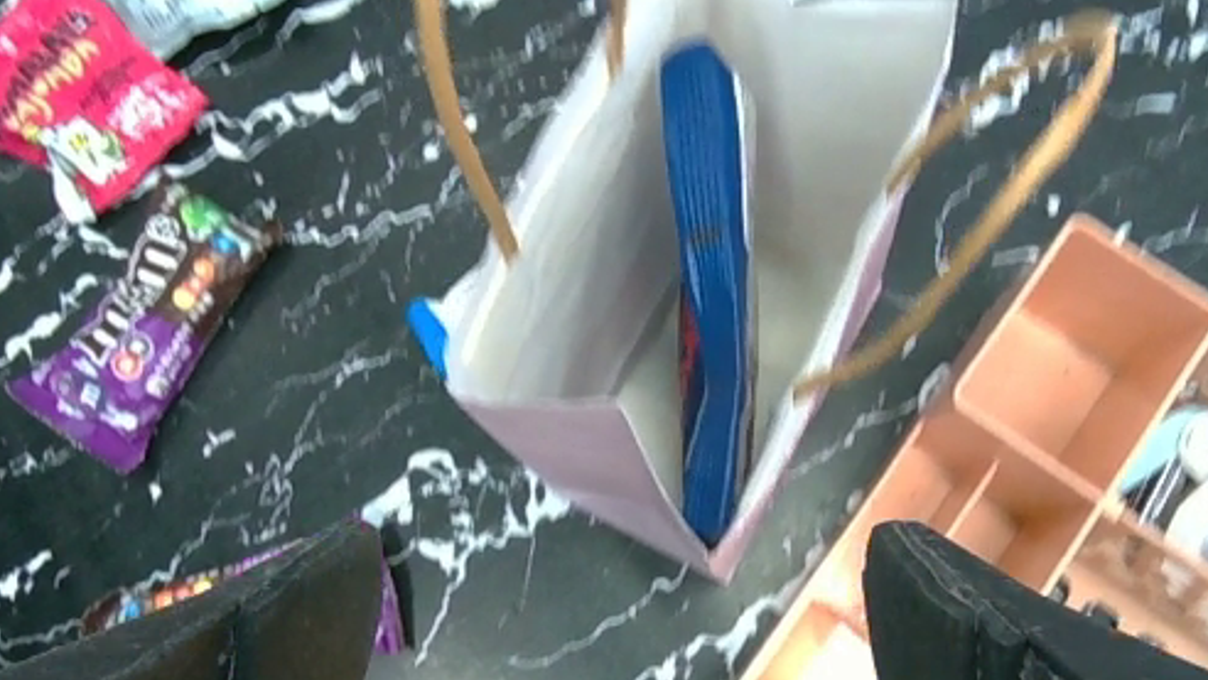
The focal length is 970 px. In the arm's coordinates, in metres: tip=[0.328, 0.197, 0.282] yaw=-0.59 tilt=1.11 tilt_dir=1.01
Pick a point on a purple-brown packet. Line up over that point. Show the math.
Purple-brown packet: at (104, 394)
Going straight down, the gripper lands at: (673, 609)
Error right in the image ≈ -0.244 m
Error up in the image ≈ 0.091 m
Image right, in the arm's axes = (cos(yaw), sin(yaw)) = (cos(-0.59), sin(-0.59)) = (0.831, -0.556)
Image up, in the arm's axes = (-sin(yaw), cos(yaw)) = (0.556, 0.831)
Move = error right * image right + error up * image up = -0.244 * (0.831, -0.556) + 0.091 * (0.556, 0.831) = (-0.152, 0.211) m
Goal = tip + move = (0.328, 0.197) + (-0.152, 0.211) = (0.176, 0.408) m
Length of the move = sqrt((-0.152)^2 + 0.211^2) = 0.260 m
Already lined up (within 0.02 m)? 0.260 >= 0.02, so no
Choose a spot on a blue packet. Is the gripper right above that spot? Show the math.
Blue packet: at (705, 123)
Going straight down, the gripper lands at: (673, 609)
Error right in the image ≈ 0.014 m
Error up in the image ≈ 0.121 m
Image right, in the arm's axes = (cos(yaw), sin(yaw)) = (cos(-0.59), sin(-0.59)) = (0.831, -0.556)
Image up, in the arm's axes = (-sin(yaw), cos(yaw)) = (0.556, 0.831)
Move = error right * image right + error up * image up = 0.014 * (0.831, -0.556) + 0.121 * (0.556, 0.831) = (0.079, 0.093) m
Goal = tip + move = (0.328, 0.197) + (0.079, 0.093) = (0.407, 0.290) m
Length of the move = sqrt(0.079^2 + 0.093^2) = 0.122 m
Lined up (within 0.02 m)? 0.122 >= 0.02, so no
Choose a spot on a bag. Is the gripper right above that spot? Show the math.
Bag: at (553, 344)
Going straight down, the gripper lands at: (673, 609)
Error right in the image ≈ -0.032 m
Error up in the image ≈ 0.073 m
Image right, in the arm's axes = (cos(yaw), sin(yaw)) = (cos(-0.59), sin(-0.59)) = (0.831, -0.556)
Image up, in the arm's axes = (-sin(yaw), cos(yaw)) = (0.556, 0.831)
Move = error right * image right + error up * image up = -0.032 * (0.831, -0.556) + 0.073 * (0.556, 0.831) = (0.014, 0.078) m
Goal = tip + move = (0.328, 0.197) + (0.014, 0.078) = (0.342, 0.275) m
Length of the move = sqrt(0.014^2 + 0.078^2) = 0.079 m
Lined up (within 0.02 m)? 0.079 >= 0.02, so no
